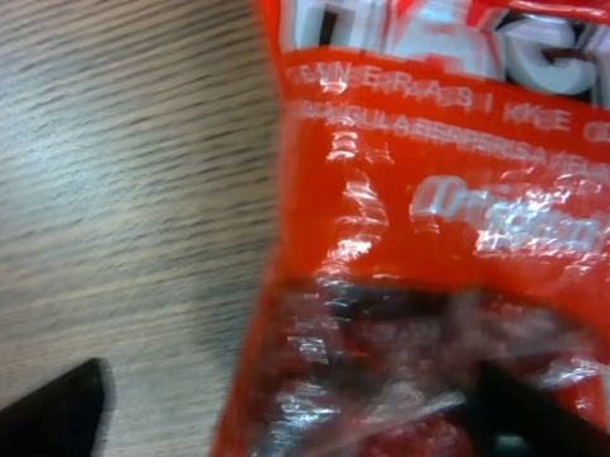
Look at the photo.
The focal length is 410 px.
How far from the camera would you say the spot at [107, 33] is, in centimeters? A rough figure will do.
Maybe 10 cm.
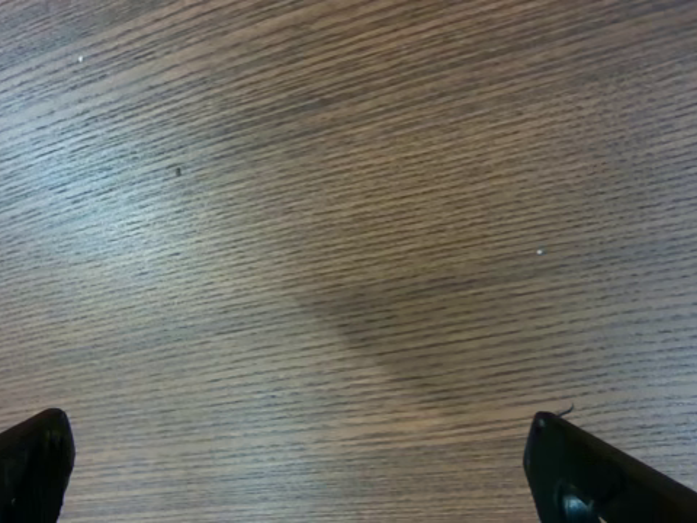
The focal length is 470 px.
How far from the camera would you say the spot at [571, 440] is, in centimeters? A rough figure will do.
Maybe 8 cm.
